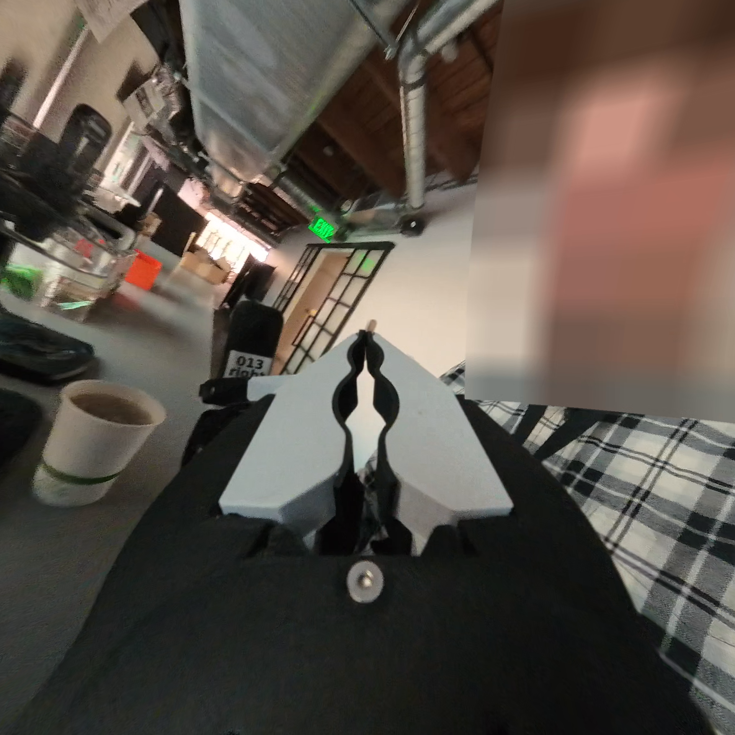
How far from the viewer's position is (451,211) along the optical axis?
2985mm

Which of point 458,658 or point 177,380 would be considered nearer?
point 458,658

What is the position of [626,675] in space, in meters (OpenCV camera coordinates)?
(0.034, 0.040, 0.041)

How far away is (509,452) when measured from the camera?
76 millimetres

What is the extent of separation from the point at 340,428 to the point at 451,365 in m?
2.161

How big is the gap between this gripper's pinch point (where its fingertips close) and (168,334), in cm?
100.7

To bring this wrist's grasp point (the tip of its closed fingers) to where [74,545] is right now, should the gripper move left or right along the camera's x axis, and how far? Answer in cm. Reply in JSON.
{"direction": "left", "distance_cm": 27.2}

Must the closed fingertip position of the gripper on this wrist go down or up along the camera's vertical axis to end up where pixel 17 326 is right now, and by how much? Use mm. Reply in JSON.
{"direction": "up", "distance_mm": 52}

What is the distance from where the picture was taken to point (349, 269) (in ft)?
13.903

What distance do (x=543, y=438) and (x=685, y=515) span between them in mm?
99

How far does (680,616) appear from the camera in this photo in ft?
0.544

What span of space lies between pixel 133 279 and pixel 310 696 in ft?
5.103

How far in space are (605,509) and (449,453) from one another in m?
0.219

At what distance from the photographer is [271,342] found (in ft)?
0.979

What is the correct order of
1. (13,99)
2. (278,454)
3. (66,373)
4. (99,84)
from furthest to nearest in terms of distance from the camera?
(66,373), (99,84), (13,99), (278,454)

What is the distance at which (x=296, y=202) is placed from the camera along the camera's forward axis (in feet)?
15.207

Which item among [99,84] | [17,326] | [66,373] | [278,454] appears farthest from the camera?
[17,326]

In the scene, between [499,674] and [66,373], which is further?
[66,373]

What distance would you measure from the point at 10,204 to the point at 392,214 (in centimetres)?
342.8

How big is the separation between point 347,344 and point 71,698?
0.328ft

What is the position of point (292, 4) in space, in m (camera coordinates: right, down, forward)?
(-0.357, -1.723, 1.462)

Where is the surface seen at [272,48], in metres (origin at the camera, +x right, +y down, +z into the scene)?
(-0.554, -1.867, 1.802)

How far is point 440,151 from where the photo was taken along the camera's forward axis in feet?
9.212

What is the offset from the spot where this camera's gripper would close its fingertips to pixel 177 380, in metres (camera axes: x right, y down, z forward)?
(-0.435, 0.045, 0.554)

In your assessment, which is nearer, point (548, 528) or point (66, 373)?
point (548, 528)

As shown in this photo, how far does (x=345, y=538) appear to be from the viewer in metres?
0.312

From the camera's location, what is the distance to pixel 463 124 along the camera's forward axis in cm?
272.8
